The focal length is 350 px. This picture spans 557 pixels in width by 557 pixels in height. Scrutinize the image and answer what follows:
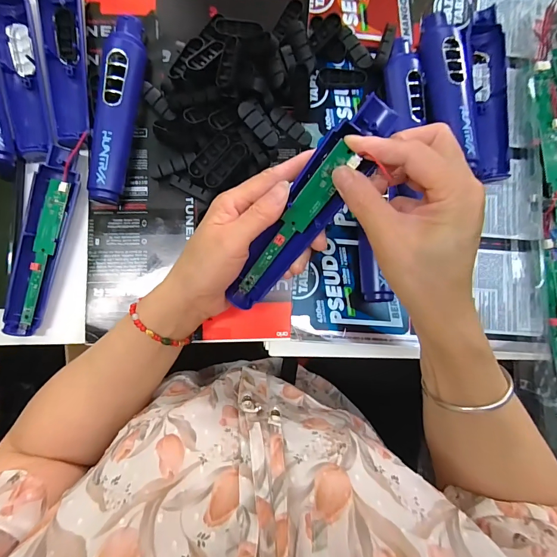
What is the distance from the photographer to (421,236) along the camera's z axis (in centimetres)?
21.4

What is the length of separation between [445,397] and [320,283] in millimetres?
139

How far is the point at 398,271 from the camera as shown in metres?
0.22

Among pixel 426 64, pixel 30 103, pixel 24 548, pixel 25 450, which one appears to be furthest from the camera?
pixel 426 64

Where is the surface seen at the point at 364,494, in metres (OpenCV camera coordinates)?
(0.048, 0.124, 0.208)

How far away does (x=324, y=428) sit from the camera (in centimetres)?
25.1

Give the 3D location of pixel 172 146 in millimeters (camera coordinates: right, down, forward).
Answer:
(-104, -128, 332)

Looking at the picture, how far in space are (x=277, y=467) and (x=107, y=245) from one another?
0.811ft

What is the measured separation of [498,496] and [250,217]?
275mm

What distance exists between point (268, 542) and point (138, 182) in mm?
307

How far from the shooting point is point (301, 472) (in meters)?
0.22

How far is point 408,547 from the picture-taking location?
19.1cm

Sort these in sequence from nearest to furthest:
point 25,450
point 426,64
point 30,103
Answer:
point 25,450, point 30,103, point 426,64

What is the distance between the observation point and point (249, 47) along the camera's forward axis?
32.8 centimetres

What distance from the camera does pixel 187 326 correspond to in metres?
0.28

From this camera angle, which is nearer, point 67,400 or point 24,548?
point 24,548

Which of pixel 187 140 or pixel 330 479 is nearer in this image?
pixel 330 479

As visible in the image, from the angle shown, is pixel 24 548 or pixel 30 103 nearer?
pixel 24 548

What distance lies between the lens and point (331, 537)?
188mm

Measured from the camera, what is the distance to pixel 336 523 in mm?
194

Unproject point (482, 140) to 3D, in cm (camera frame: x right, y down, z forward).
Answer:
(20.6, -14.0, 36.6)

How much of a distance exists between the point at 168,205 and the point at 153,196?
0.02m

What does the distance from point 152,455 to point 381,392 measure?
433 mm
